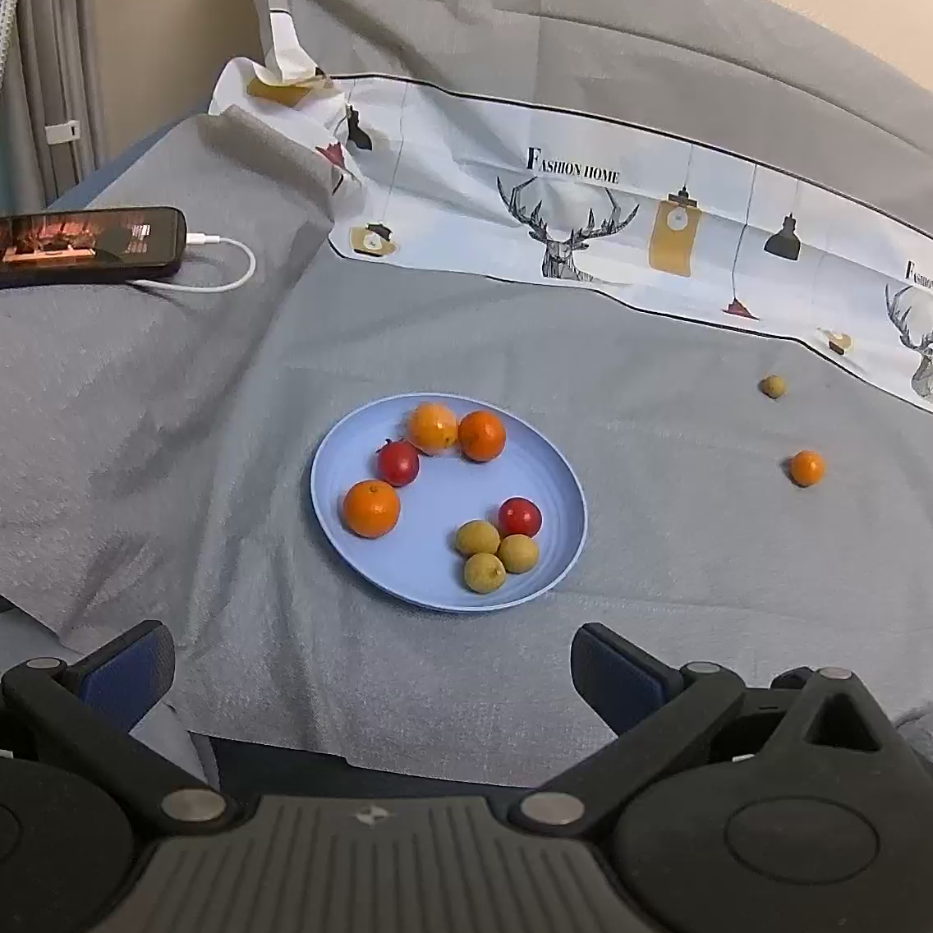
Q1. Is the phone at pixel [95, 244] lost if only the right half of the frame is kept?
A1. Yes.

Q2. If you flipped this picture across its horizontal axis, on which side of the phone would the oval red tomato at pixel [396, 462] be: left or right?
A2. Right.

